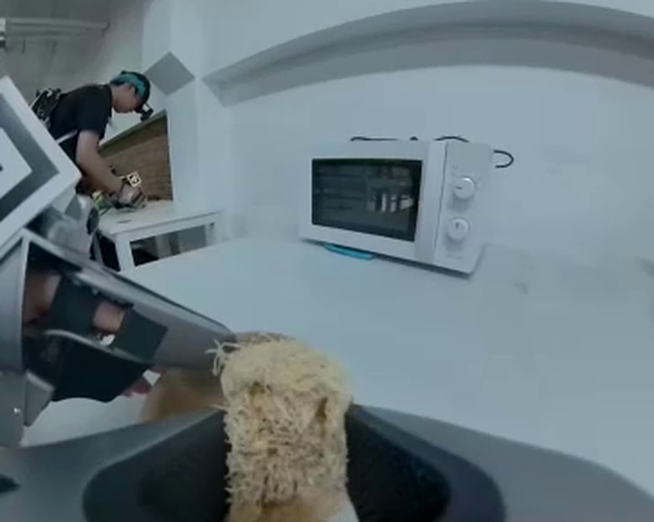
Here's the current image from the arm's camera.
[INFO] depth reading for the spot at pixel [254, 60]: 106.6 cm
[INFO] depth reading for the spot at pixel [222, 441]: 7.8 cm
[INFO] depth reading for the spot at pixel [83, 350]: 9.7 cm
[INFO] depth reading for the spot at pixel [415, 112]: 90.0 cm
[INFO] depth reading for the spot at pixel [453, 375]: 27.0 cm
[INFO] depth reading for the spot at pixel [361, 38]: 89.9 cm
